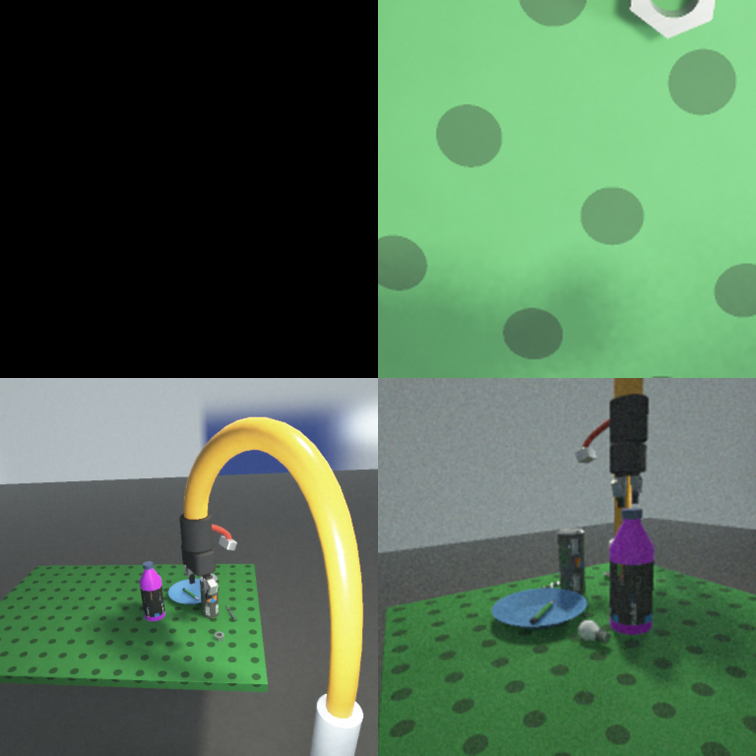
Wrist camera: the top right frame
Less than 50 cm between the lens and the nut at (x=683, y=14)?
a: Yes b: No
a

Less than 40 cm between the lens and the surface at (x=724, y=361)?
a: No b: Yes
b

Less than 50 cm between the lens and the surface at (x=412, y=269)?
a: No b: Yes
b

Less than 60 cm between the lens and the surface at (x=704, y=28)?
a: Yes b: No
a

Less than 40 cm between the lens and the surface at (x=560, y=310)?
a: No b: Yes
b

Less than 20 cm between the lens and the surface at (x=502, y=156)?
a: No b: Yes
a

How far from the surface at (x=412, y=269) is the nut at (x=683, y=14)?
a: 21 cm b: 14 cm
b

